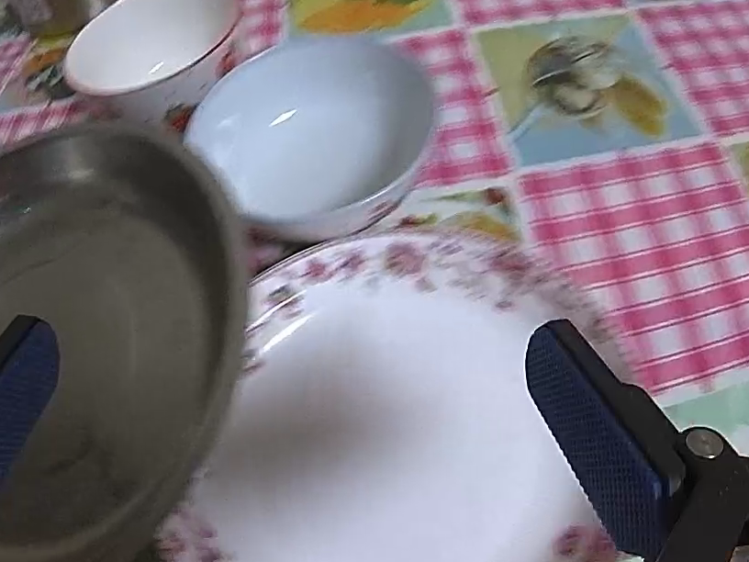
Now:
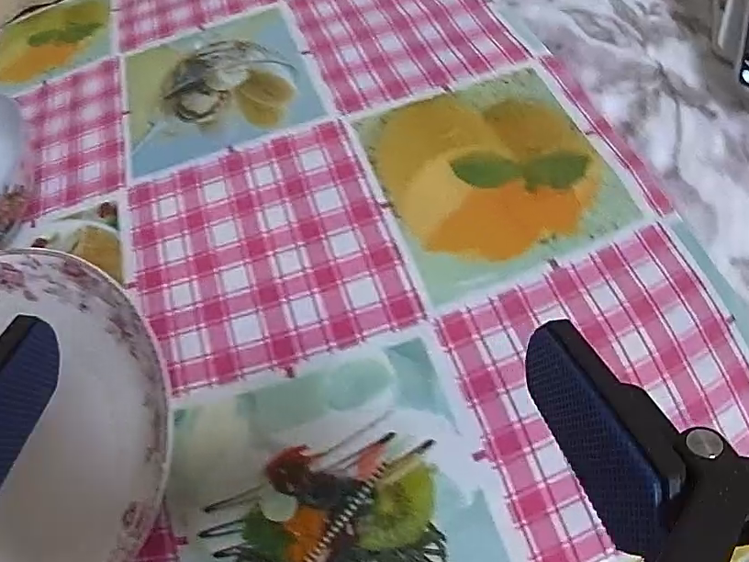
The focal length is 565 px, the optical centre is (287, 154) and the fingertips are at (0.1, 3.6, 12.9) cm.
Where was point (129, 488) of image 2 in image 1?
[563, 511]
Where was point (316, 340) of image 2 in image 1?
[727, 355]
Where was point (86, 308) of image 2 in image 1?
[511, 306]
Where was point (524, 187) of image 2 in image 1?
out of view
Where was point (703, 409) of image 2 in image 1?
out of view
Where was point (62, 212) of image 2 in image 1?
[436, 191]
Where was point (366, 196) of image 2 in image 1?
out of view
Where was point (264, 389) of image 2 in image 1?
[687, 403]
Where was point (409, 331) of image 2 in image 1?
out of view
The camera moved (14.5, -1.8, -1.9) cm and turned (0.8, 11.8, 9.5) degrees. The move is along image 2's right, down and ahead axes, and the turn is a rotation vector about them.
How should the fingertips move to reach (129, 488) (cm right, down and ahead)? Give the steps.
Same point in image 1: (563, 511)
Lens distortion: too large to triangulate
Depth ≈ 18.5 cm
Right of the camera ≈ -6.1 cm
Down from the camera ≈ 12.9 cm
From the fingertips = (right, down, depth) − fingertips = (-6.1, 12.9, 18.5) − (0.1, 3.6, 12.9) = (-6.2, 9.3, 5.6) cm
Is that point where the fingertips would close? no
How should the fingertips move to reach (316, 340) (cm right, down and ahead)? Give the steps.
Same point in image 1: (727, 355)
Lens distortion: too large to triangulate
Depth ≈ 22.5 cm
Right of the camera ≈ 1.2 cm
Down from the camera ≈ 7.7 cm
From the fingertips = (right, down, depth) − fingertips = (1.2, 7.7, 22.5) − (0.1, 3.6, 12.9) = (1.1, 4.1, 9.6) cm
Is that point where the fingertips would close? no
